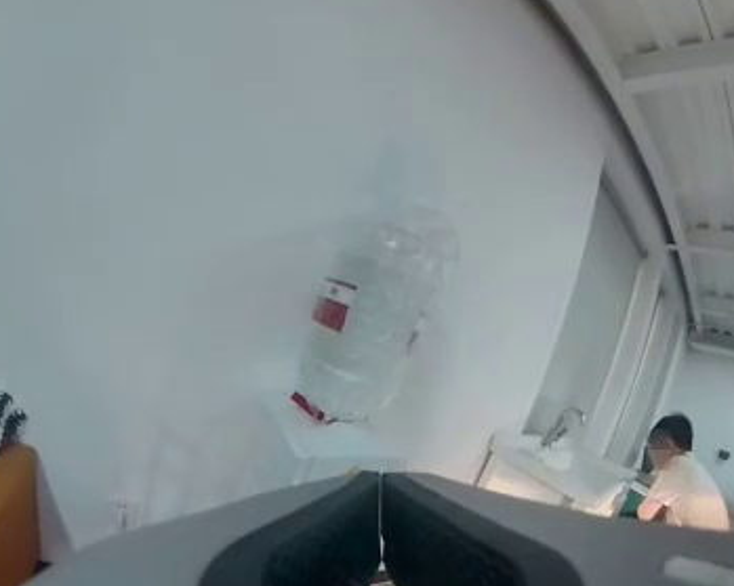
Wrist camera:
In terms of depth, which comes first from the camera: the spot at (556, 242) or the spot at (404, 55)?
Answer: The spot at (404, 55)
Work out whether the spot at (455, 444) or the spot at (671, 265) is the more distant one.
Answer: The spot at (671, 265)
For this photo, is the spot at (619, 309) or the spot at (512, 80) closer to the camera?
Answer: The spot at (512, 80)
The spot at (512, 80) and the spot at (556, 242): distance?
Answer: About 0.724m
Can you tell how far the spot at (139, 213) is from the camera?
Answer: About 0.616m
